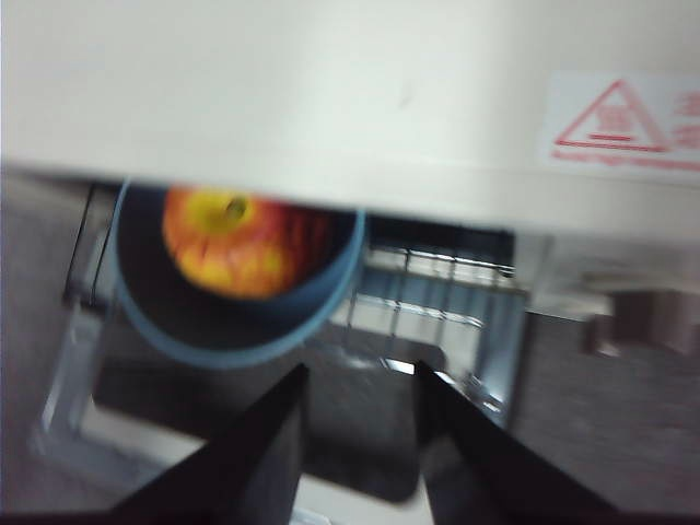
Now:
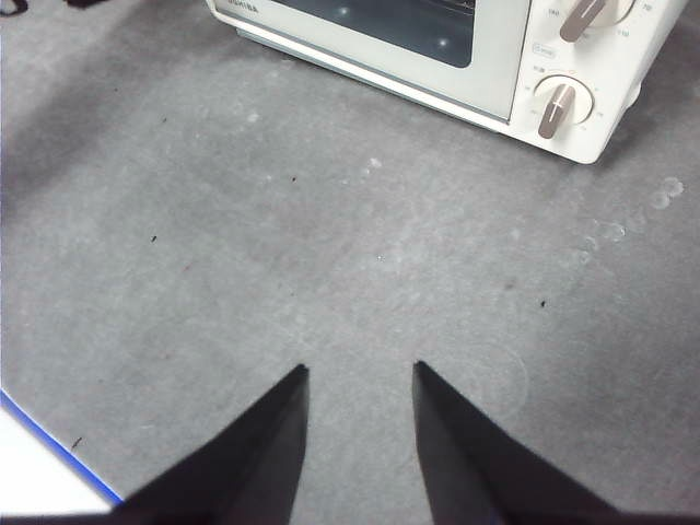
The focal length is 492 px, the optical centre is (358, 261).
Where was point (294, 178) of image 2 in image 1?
hidden
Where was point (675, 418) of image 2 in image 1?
out of view
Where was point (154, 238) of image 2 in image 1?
out of view
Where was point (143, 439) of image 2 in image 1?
out of view
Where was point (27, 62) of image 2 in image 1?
out of view
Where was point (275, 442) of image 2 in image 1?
on the gripper
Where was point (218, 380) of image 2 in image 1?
out of view
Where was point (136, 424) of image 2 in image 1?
out of view
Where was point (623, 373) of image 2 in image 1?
out of view
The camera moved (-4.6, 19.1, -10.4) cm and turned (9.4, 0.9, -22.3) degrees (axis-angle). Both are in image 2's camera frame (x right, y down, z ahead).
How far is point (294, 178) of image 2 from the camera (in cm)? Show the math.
Match in image 1: hidden, so can't triangulate
Depth ≈ 40.6 cm
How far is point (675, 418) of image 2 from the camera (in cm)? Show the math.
Match in image 1: out of view, so can't triangulate
Depth ≈ 29.3 cm
